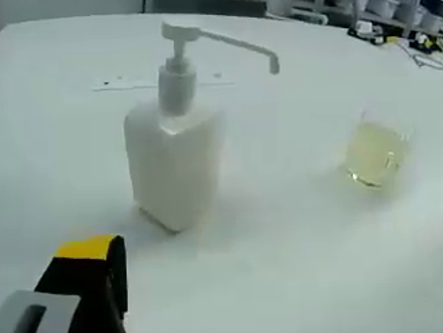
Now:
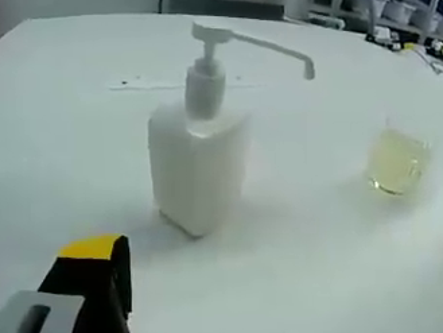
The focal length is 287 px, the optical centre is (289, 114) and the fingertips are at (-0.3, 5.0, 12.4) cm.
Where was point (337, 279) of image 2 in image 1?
[318, 272]
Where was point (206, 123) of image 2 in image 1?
[177, 119]
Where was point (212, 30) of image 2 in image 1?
[180, 29]
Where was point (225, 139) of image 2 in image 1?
[197, 135]
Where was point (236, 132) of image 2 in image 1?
[211, 128]
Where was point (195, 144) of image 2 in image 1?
[167, 141]
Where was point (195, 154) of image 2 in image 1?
[168, 150]
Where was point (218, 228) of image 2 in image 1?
[197, 223]
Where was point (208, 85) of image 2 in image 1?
[178, 83]
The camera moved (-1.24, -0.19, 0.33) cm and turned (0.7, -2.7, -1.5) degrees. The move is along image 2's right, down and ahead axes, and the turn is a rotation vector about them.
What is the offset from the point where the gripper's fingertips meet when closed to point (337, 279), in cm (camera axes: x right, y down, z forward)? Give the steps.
Same point in image 1: (318, 272)
Lens distortion: too large to triangulate
Depth by eye ≈ 24.1 cm
Right of the camera ≈ 4.6 cm
Down from the camera ≈ 15.9 cm
Offset = (right, down, depth) − fingertips = (4.6, 15.9, 24.1) − (-0.3, 5.0, 12.4) = (4.9, 10.9, 11.7) cm
Would closing now pinch that exact spot? no
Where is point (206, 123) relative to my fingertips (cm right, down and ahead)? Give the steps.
Same point in image 1: (177, 119)
Lens distortion: too large to triangulate
Depth by eye ≈ 20.8 cm
Right of the camera ≈ -6.2 cm
Down from the camera ≈ 0.7 cm
Offset = (right, down, depth) − fingertips = (-6.2, 0.7, 20.8) − (-0.3, 5.0, 12.4) = (-5.9, -4.3, 8.4) cm
Would closing now pinch that exact spot? no
